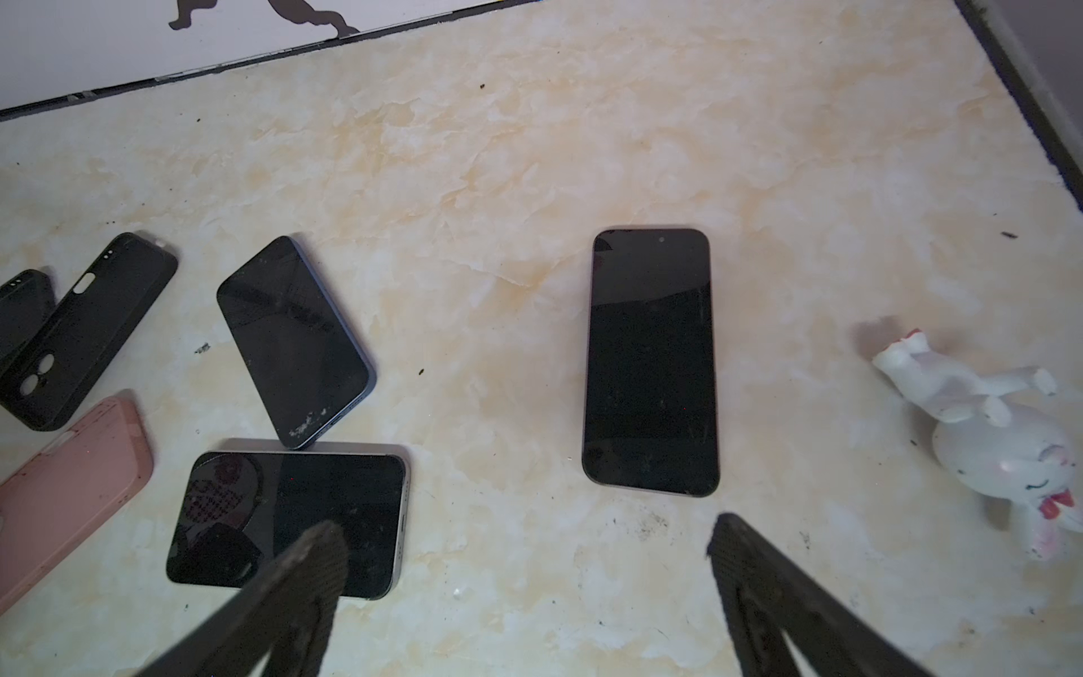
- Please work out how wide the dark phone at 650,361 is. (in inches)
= 2.7
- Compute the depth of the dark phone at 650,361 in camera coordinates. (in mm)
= 218
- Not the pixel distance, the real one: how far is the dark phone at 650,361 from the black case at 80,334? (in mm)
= 444
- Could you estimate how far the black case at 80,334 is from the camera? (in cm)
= 30.9
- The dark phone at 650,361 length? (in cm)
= 14.6
